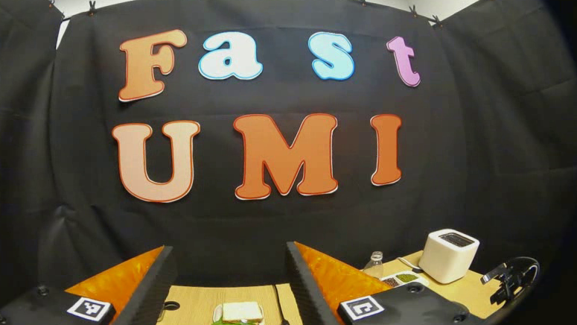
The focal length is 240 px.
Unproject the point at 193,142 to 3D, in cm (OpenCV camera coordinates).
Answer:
(-26.9, -6.4, 63.5)

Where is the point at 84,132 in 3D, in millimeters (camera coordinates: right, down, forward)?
(-645, -96, 551)

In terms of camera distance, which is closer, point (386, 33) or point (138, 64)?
point (138, 64)

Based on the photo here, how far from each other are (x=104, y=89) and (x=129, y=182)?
36.3 centimetres

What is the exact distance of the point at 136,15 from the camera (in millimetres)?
588

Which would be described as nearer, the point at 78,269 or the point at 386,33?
the point at 78,269

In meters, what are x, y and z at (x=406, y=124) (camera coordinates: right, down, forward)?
(0.461, -0.147, 0.827)

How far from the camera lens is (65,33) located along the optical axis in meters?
0.480

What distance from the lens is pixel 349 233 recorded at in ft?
2.533

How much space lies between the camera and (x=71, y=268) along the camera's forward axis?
0.481 meters

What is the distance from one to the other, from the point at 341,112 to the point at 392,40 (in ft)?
1.660

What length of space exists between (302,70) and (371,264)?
26.99 inches

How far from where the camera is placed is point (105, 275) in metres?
0.083

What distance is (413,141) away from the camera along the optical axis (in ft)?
2.746

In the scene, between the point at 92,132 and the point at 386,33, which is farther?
the point at 386,33

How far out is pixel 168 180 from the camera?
24.59 inches

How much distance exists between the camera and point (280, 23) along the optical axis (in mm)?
720

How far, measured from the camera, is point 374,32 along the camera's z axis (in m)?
0.822

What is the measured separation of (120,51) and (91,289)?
0.853m

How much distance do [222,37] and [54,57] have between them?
68.3cm

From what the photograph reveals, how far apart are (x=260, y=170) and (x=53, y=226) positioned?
714mm
